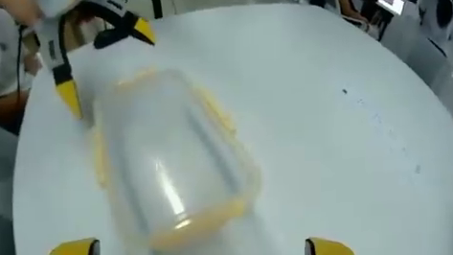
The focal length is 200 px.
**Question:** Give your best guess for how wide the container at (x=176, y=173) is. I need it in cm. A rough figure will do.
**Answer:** Best guess: 18 cm.

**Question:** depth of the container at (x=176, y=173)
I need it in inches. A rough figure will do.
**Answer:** Somewhere near 9 in.

